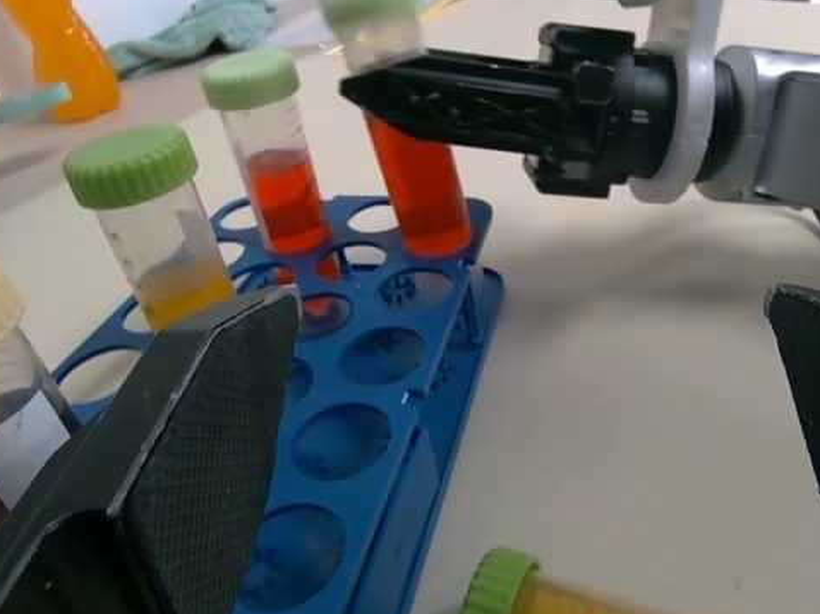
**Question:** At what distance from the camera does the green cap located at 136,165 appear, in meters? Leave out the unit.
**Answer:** 0.180

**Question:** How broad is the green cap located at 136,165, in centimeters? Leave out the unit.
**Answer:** 3.3

